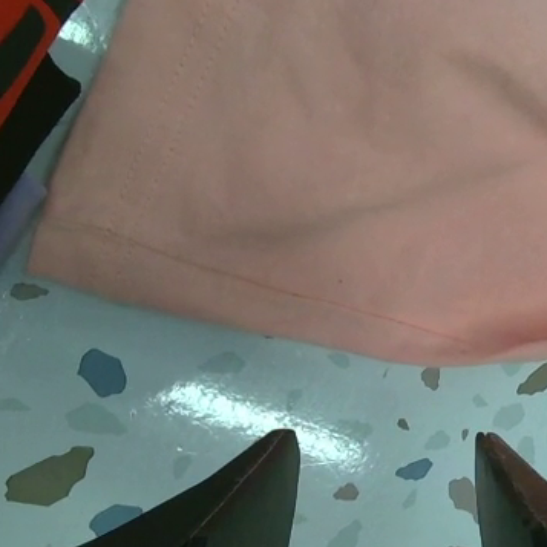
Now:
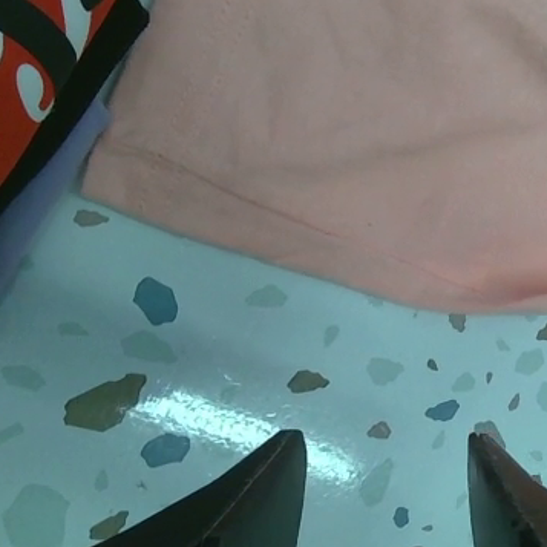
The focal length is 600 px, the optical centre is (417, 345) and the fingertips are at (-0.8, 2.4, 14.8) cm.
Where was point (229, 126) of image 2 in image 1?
[183, 194]
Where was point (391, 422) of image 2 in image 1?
[359, 483]
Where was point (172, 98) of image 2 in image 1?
[119, 168]
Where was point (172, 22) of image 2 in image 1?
[118, 87]
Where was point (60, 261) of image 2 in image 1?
out of view
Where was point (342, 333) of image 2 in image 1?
[306, 396]
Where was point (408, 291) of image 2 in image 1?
[384, 346]
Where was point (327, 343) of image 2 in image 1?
[289, 408]
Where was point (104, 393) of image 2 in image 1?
[49, 467]
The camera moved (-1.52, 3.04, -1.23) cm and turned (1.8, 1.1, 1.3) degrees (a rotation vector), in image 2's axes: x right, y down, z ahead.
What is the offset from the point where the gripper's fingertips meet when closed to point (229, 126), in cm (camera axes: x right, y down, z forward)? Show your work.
In image 1: (183, 194)
Lens distortion: small
Corrected for the turn = (183, 194) rotated by (-1.8, -1.1, -1.3) degrees = (168, 218)
Shift in y = 218 - 126 = 92 px
Pixels from centre = 218 - 345 = -127 px
Depth = (focal length * move down - pixels from centre * move ahead) / shift = (600 * 3.04 - (-127) * (-1.23)) / 92 = (1824 - 156.21) / 92 = 1667.79 / 92 = 18.1 cm
Right of the camera = (x - centre x) * depth / focal length = (229 - 417) * 18.1 / 600 = -5.7 cm
Down from the camera = (y - centre y) * depth / focal length = (126 - 345) * 18.1 / 600 = -6.6 cm
Offset = (right, down, depth) - fingertips = (-5.7, -6.6, 18.1) - (-0.8, 2.4, 14.8) = (-4.9, -9.0, 3.3) cm
Would closing now pinch that exact spot? no
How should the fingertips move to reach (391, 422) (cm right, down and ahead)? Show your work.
In image 1: (359, 483)
Lens distortion: small
Corrected for the turn = (359, 483) rotated by (-1.8, -1.1, -1.3) degrees = (350, 505)
Shift in y = 505 - 422 = 83 px
Pixels from centre = 505 - 345 = 160 px
Depth = (focal length * move down - pixels from centre * move ahead) / shift = (600 * 3.04 - 160 * (-1.23)) / 83 = (1824 - (-196.8)) / 83 = 2020.8 / 83 = 24.3 cm
Right of the camera = (x - centre x) * depth / focal length = (391 - 417) * 24.3 / 600 = -1.1 cm
Down from the camera = (y - centre y) * depth / focal length = (422 - 345) * 24.3 / 600 = 3.1 cm
Offset = (right, down, depth) - fingertips = (-1.1, 3.1, 24.3) - (-0.8, 2.4, 14.8) = (-0.3, 0.7, 9.5) cm
Would closing now pinch that exact spot? no
